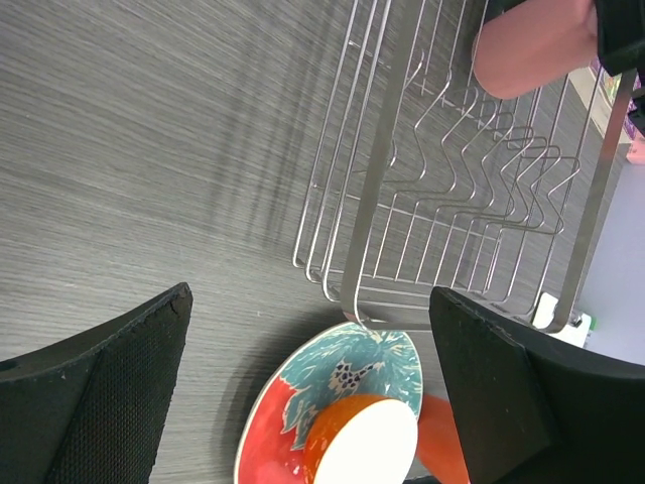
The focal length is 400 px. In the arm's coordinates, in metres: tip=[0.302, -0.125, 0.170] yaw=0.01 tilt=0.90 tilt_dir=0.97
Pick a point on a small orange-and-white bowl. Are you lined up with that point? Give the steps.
Small orange-and-white bowl: pixel (361, 439)
Going straight down, the gripper lands at: (184, 237)
Offset right in the picture ≈ 0.110 m
Offset up in the picture ≈ -0.167 m
Picture right, in the arm's axes = (cos(yaw), sin(yaw)) = (cos(0.01), sin(0.01)) = (1.000, 0.010)
Picture up, in the arm's axes = (-sin(yaw), cos(yaw)) = (-0.010, 1.000)
Move = offset right · picture right + offset up · picture up = 0.110 · (1.000, 0.010) + (-0.167) · (-0.010, 1.000) = (0.112, -0.166) m
New position = tip + move = (0.302, -0.125) + (0.112, -0.166) = (0.414, -0.291) m
Distance to move = √(0.112² + (-0.166)²) = 0.200 m
Lined up (within 0.02 m)? 0.200 ≥ 0.02, so no
